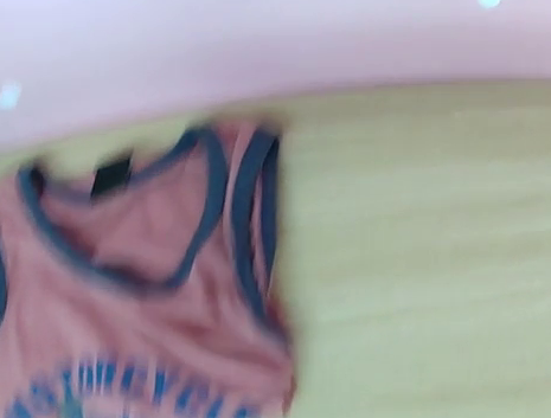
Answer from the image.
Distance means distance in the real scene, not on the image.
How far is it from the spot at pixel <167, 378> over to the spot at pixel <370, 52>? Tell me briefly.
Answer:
Roughly 304 mm in a straight line.
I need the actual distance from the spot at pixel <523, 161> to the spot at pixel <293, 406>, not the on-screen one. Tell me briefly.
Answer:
~271 mm
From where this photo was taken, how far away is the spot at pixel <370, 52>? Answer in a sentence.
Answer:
That's 405 mm.
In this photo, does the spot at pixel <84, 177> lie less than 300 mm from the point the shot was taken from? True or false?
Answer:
false
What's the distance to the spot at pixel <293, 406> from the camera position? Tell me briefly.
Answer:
332 mm from the camera.
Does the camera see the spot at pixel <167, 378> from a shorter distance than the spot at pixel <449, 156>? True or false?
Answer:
true
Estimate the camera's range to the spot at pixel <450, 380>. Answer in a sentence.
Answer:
The camera is 320 mm from the spot at pixel <450, 380>.
